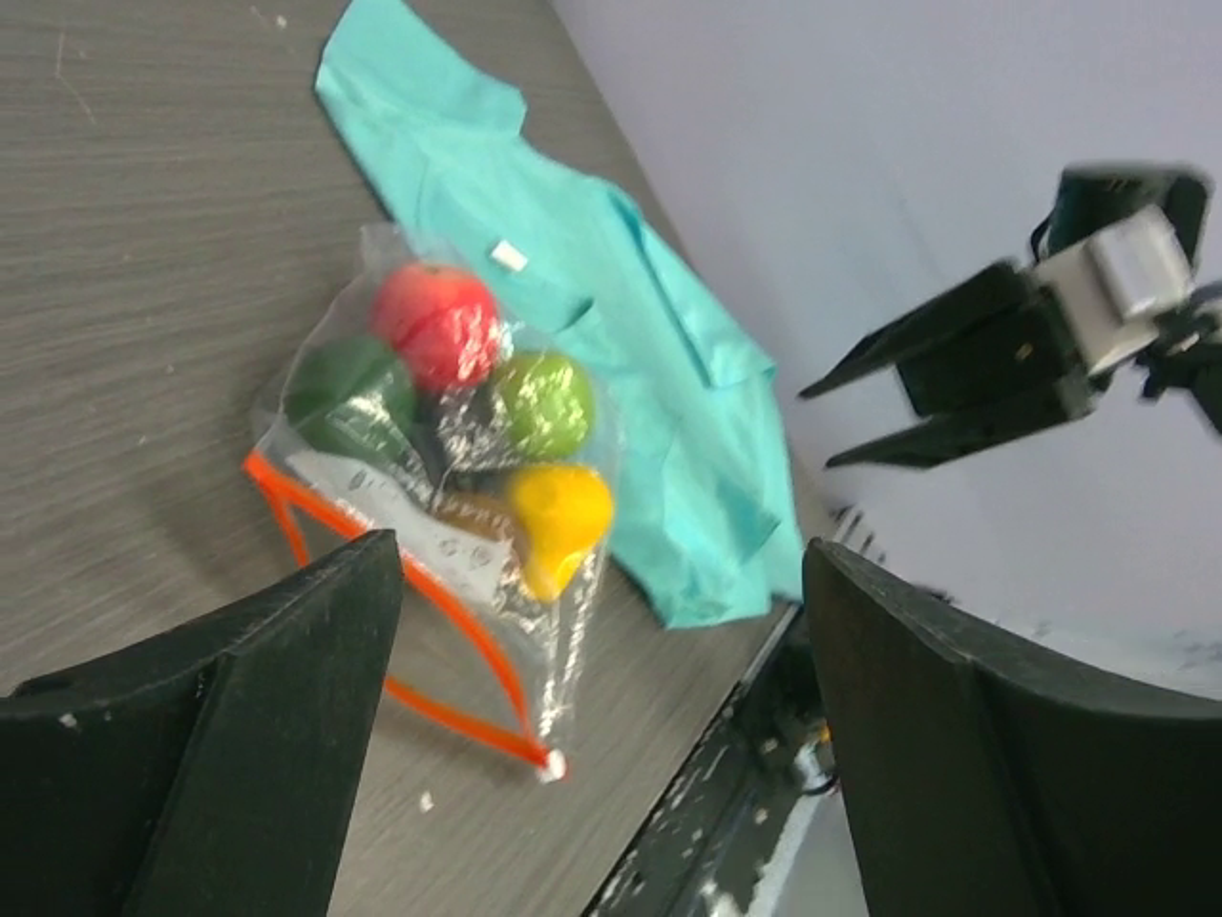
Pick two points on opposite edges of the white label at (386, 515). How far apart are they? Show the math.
Physical size ≈ 12.7 cm
Edges: (284, 460), (499, 577)
Size in the image = √((499 − 284)² + (577 − 460)²) = 245 px
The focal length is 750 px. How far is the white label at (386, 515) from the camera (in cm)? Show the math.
Distance = focal length × physical size / size in the image = 750 × 12.7 / 245 = 38.9 cm
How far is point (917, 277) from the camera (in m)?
0.79
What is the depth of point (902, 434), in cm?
39.7
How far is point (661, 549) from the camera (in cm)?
58.4
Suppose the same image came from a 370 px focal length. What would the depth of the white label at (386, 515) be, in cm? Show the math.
Distance = focal length × physical size / size in the image = 370 × 12.7 / 245 = 19.2 cm
